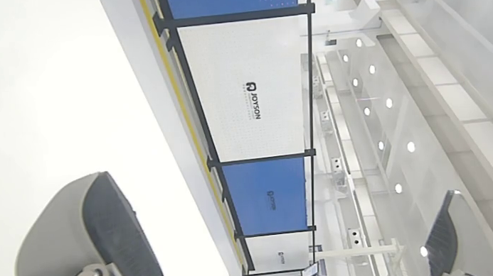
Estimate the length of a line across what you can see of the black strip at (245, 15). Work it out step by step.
Real size ≈ 101.1 cm
Endpoints: (162, 25), (314, 8)
Apparent size = √((314 - 162)² + (25 - 8)²) = 153 px
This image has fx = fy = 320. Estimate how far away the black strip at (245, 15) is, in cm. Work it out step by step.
Distance = focal length · real size / apparent size = 320 · 101.1 / 153 = 211.5 cm
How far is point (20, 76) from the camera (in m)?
0.27
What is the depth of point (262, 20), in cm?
207.6
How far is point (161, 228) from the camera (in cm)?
53.4
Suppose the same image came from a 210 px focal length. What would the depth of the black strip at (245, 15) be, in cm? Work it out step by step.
Distance = focal length · real size / apparent size = 210 · 101.1 / 153 = 138.8 cm
